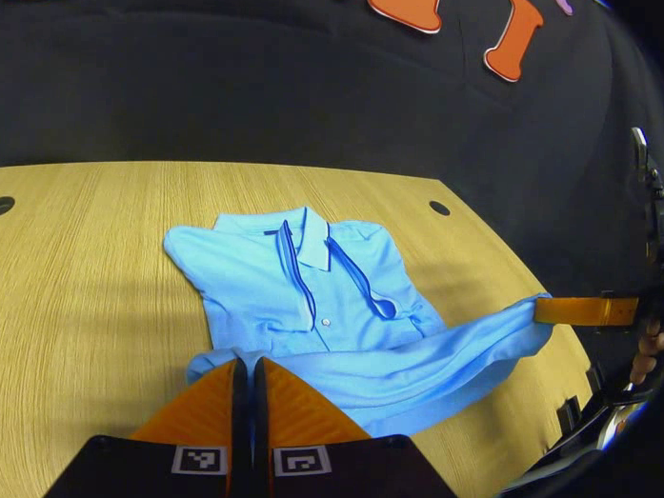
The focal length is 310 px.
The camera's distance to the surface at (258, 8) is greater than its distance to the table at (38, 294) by 9.2 cm.
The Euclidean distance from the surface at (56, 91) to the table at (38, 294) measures 37.7 cm.
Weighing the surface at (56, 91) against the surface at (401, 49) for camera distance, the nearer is the surface at (56, 91).
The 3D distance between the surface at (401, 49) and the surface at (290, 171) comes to 35.0 cm.
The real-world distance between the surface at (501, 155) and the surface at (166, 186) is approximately 85.9 cm.
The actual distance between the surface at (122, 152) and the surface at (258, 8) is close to 37.2 cm.
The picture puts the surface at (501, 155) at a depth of 75.1 cm.
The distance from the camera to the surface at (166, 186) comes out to 42.5 cm.
